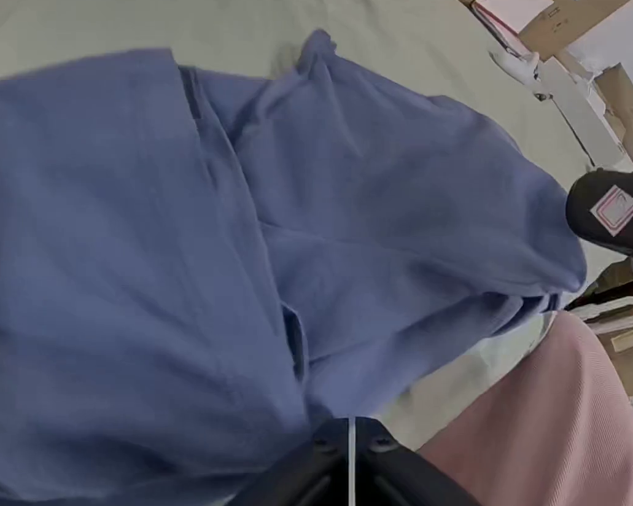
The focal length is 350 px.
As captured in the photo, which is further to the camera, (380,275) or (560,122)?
(560,122)

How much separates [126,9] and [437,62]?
285 millimetres

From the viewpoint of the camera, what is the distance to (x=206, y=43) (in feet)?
0.573

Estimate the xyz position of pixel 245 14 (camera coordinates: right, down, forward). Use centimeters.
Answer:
(-5.1, -16.2, 20.2)

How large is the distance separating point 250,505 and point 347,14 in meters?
0.337

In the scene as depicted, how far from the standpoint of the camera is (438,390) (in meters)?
0.161

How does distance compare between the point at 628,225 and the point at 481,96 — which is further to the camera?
the point at 481,96

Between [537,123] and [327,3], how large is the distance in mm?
352

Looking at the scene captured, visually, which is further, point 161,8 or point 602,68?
point 602,68

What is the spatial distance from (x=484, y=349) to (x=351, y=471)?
14.1cm

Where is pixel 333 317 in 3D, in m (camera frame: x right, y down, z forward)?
(0.006, 0.024, 0.128)

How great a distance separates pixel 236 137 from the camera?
14.5cm

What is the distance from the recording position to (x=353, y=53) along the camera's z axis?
239mm

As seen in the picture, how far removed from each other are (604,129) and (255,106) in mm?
729

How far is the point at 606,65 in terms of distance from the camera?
44.48 inches

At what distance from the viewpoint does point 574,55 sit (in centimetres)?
98.2

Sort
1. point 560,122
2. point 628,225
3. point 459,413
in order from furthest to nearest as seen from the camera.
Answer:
1. point 560,122
2. point 459,413
3. point 628,225

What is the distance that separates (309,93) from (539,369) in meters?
0.224

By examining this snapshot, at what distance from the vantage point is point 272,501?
0.203 feet

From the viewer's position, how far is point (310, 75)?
17.9 cm

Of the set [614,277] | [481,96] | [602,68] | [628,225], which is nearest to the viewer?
[628,225]

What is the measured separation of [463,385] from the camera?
6.68 inches

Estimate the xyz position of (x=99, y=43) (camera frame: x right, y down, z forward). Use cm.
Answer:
(-11.7, -11.2, 14.2)
